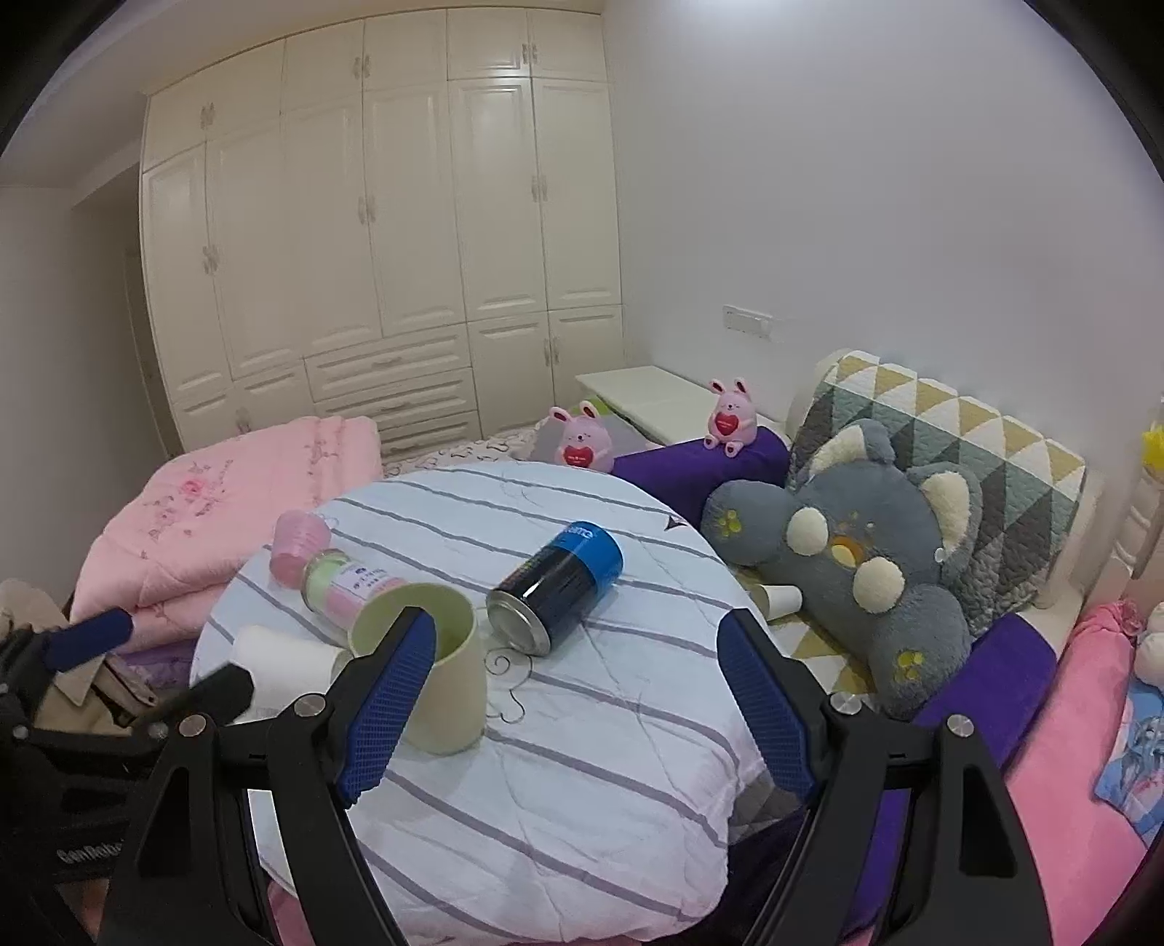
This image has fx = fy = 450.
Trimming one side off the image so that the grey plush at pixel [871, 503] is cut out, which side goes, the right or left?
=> right
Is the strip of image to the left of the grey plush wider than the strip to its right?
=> yes
